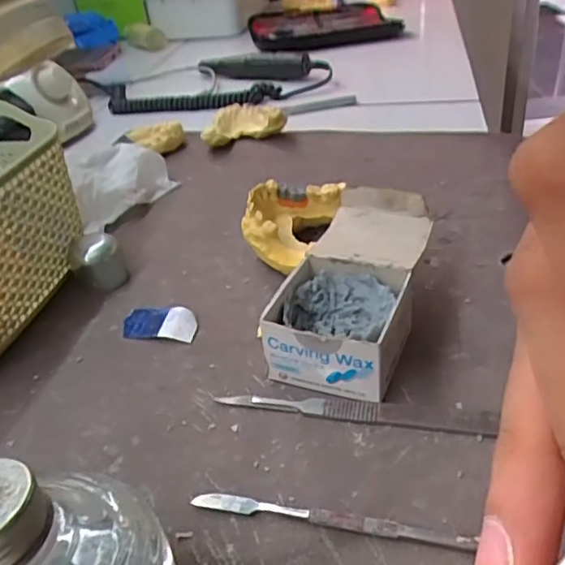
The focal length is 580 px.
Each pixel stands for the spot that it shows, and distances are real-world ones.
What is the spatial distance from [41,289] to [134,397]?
96mm

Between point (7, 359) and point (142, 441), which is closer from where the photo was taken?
point (142, 441)

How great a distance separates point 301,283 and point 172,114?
14.91 inches

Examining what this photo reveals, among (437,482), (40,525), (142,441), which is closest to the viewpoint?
(40,525)

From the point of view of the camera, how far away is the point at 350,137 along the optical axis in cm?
49.1

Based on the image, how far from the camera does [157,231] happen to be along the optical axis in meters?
0.392

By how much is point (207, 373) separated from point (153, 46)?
2.202 ft

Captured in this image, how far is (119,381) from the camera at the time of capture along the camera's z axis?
0.278m

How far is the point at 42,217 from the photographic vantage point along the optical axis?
31.4 centimetres

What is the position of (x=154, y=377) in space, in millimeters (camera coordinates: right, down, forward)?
(-61, 46, 278)

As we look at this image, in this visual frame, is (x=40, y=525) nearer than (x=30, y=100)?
Yes

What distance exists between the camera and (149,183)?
437mm

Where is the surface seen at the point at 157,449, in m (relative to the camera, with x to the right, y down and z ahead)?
(-0.053, 0.070, 0.243)

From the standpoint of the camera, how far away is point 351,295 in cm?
28.1

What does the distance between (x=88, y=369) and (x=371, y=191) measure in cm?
17.4

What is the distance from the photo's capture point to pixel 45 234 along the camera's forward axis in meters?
0.319

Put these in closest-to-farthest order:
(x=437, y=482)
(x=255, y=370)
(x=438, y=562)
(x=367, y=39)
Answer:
1. (x=438, y=562)
2. (x=437, y=482)
3. (x=255, y=370)
4. (x=367, y=39)

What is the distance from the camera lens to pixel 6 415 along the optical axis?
0.880 feet

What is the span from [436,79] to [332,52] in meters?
0.413

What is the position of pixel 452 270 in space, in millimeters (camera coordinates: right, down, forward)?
(95, -7, 324)

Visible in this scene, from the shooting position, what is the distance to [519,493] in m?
0.093

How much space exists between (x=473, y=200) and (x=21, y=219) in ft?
0.908

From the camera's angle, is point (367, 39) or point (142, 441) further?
point (367, 39)
